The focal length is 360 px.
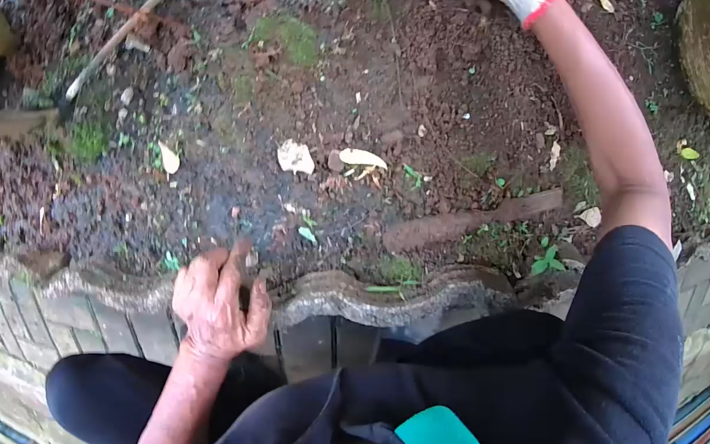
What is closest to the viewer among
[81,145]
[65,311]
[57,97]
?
[57,97]

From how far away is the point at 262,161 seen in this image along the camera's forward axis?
1.235 ft

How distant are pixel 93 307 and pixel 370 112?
0.720 meters

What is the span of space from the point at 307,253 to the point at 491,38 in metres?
0.316

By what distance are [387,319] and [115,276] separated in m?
0.327

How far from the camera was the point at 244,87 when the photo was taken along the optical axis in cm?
33.4

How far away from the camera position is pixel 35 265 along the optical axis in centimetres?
35.2

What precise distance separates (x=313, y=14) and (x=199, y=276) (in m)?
0.278

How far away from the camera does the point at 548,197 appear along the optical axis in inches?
16.40

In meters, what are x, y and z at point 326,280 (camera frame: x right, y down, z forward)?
(-0.030, 0.062, 0.379)

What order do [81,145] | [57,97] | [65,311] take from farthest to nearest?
[65,311] → [81,145] → [57,97]

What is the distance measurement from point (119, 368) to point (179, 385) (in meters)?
0.107

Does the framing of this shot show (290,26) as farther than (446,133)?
No

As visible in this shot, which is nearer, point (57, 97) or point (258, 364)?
point (57, 97)

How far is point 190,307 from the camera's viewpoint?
1.031ft

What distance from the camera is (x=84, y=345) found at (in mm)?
674

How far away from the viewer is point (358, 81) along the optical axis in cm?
34.5

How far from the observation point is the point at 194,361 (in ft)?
1.103

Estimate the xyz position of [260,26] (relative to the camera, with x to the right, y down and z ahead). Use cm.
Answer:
(-9.0, -19.2, 30.9)

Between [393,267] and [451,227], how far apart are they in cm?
8.7

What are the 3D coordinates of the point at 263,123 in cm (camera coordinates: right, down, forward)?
(-9.5, -10.2, 35.7)

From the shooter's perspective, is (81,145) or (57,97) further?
(81,145)

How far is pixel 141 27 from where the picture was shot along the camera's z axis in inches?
11.29
